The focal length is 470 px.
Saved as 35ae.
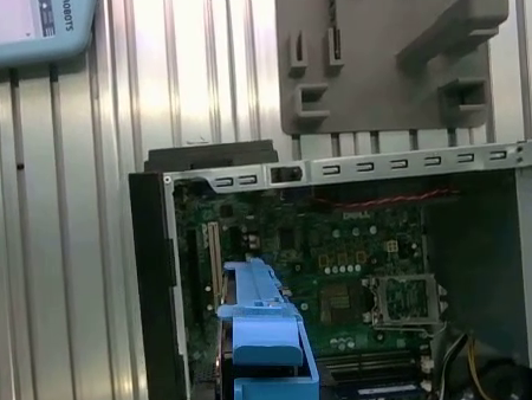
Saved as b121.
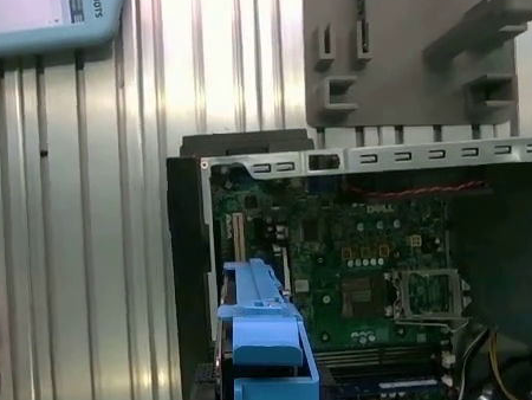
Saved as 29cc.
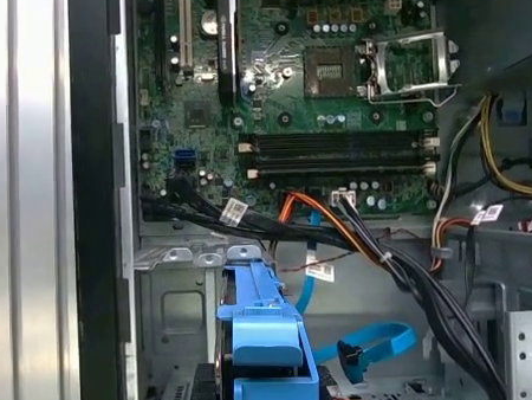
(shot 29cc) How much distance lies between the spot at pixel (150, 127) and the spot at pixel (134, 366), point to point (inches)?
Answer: 8.1in
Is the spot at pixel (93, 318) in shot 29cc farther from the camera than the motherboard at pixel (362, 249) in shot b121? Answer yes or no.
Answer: No
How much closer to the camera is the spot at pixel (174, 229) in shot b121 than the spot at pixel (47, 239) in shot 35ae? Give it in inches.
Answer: 6.4in
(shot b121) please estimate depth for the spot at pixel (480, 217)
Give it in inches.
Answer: 16.6in
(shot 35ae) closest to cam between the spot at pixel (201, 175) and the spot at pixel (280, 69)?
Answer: The spot at pixel (201, 175)
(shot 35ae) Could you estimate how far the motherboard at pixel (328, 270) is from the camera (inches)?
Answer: 17.9in
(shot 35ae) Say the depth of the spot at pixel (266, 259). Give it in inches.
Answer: 18.0in
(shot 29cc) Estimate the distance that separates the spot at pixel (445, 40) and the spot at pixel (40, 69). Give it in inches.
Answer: 13.0in
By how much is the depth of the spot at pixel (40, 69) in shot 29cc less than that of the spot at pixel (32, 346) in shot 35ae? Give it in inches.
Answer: 2.6in
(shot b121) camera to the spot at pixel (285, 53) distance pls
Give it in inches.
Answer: 18.8in
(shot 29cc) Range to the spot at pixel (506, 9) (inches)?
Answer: 12.3in
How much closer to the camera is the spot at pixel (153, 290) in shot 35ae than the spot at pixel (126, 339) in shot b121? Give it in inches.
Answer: 6.7in
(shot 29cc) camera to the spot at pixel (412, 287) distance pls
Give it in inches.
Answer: 13.0in
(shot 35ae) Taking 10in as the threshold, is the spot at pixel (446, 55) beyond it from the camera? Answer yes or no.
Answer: Yes
